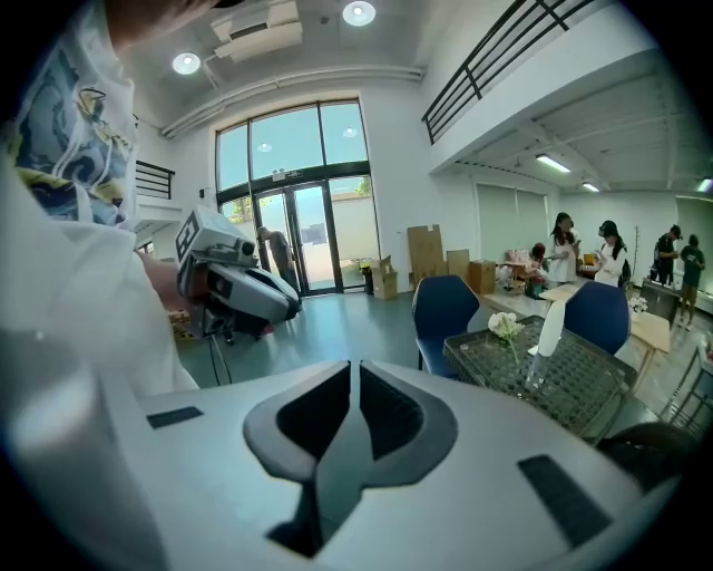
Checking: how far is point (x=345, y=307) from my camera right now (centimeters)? Looks like 307.4 cm.
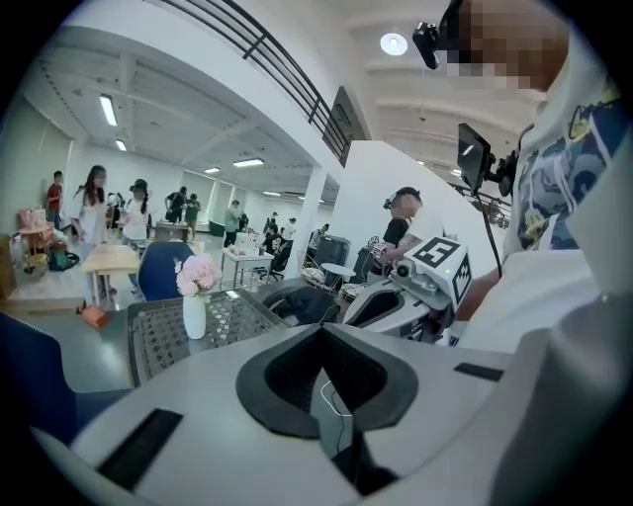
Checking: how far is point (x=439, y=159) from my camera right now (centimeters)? Looks like 463.6 cm.
